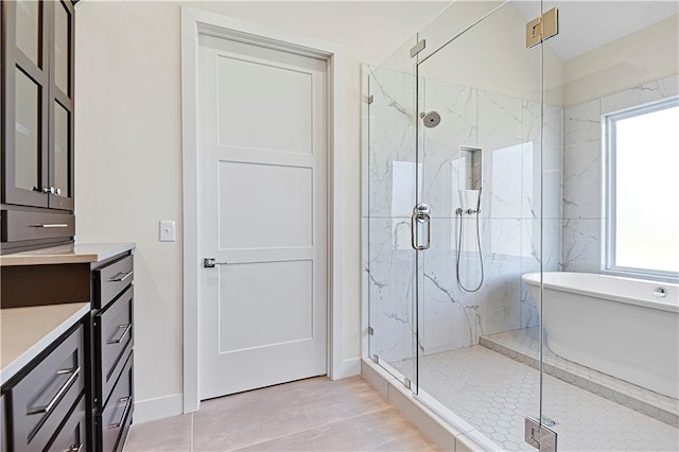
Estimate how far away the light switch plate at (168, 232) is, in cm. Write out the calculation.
Edge pixels: (167, 220), (167, 242)
Actual size ≈ 12.2 cm
Size in pixels = 242 - 220 = 22 px
Focal length ≈ 340 px
Depth = focal length · actual size / size in pixels = 340 · 12.2 / 22 = 188.5 cm
